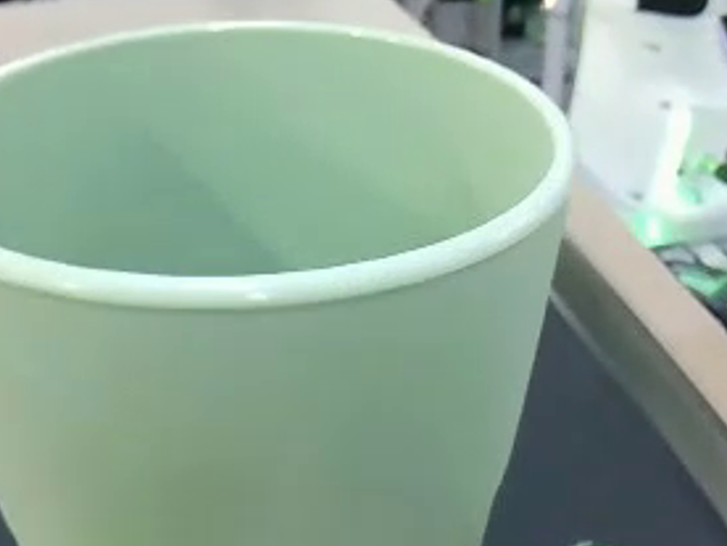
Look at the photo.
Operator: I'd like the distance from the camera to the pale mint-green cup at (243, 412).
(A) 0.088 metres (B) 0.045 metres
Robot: A
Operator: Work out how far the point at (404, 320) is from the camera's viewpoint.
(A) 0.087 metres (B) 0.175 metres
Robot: A
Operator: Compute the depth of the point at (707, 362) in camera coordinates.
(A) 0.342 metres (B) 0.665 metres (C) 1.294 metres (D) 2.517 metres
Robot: A
